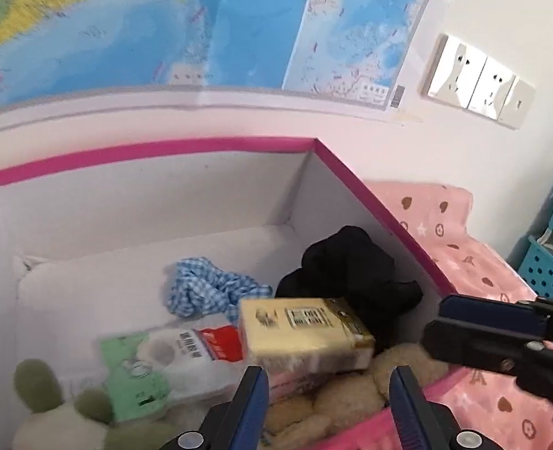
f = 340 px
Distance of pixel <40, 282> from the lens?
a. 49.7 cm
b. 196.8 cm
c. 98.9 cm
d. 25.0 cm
d. 25.0 cm
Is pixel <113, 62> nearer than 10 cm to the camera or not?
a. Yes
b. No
b. No
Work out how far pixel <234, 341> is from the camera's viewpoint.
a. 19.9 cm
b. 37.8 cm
a. 19.9 cm
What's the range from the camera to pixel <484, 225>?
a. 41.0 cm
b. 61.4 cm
b. 61.4 cm
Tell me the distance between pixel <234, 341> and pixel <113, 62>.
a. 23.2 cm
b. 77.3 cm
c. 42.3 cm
a. 23.2 cm
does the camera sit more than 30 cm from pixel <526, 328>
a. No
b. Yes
a. No
